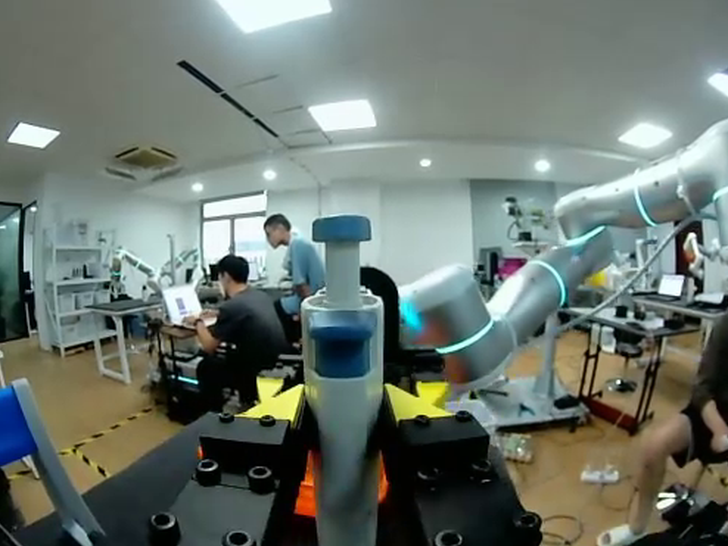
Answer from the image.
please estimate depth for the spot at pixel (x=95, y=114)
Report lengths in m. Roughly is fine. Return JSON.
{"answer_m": 1.8}
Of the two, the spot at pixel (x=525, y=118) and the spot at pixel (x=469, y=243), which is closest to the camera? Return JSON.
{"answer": "spot at pixel (x=525, y=118)"}
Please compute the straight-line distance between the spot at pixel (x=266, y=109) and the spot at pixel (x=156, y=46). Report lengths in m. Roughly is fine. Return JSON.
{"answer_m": 1.4}
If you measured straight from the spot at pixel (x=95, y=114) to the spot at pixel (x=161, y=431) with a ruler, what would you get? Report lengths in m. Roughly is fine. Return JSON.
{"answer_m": 2.8}
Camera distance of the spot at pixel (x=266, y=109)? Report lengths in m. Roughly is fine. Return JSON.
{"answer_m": 2.6}
